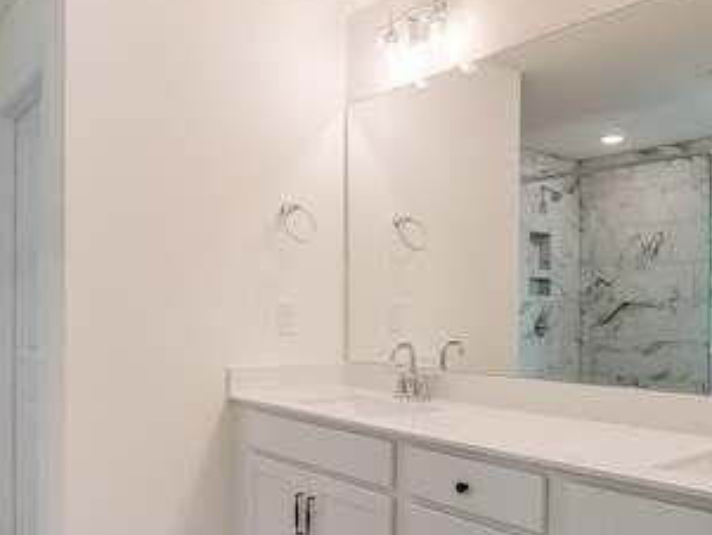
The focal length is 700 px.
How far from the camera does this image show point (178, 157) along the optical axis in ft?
7.92

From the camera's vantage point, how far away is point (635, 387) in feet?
6.89

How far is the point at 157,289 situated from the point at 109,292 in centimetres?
17

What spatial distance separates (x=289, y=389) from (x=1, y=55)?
1.89 m

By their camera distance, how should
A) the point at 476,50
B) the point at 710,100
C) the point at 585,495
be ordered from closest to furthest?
1. the point at 585,495
2. the point at 710,100
3. the point at 476,50

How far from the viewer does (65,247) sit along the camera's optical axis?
7.02 feet

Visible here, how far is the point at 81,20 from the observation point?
2.20 metres

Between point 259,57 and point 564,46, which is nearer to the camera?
point 564,46

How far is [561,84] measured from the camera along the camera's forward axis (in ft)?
7.53

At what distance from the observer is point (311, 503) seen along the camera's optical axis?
7.09ft

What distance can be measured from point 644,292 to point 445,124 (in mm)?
908

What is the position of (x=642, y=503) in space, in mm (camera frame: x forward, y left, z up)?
(1458, -557, -472)

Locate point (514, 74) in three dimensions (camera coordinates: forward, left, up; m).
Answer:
(2.38, -0.49, 0.62)

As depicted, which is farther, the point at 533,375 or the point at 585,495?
the point at 533,375

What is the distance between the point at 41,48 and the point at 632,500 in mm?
2290

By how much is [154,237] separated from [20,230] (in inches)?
38.2

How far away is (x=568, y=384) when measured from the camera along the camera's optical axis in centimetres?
223

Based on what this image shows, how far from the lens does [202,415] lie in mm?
2437

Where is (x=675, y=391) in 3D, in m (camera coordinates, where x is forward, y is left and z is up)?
(2.02, -0.85, -0.34)

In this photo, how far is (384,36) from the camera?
9.10 ft

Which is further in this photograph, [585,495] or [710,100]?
[710,100]

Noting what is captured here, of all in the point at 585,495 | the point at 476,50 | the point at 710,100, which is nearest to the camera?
the point at 585,495

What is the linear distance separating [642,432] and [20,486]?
243 cm
